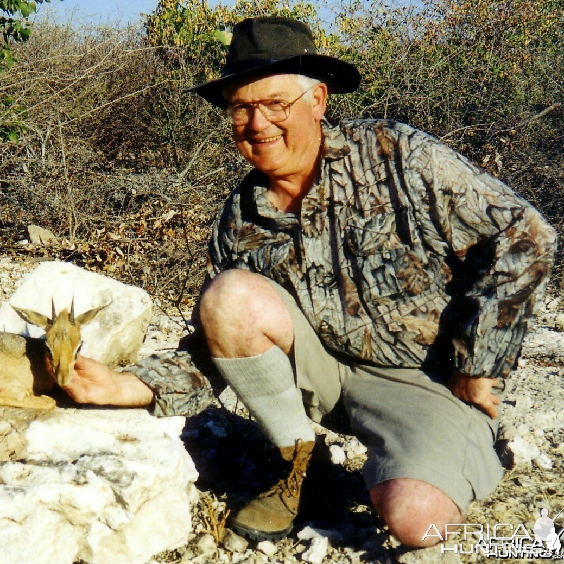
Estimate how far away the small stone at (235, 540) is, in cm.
331.2
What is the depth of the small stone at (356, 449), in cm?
422.3
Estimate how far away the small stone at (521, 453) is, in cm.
392.2
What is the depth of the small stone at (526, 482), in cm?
371.7
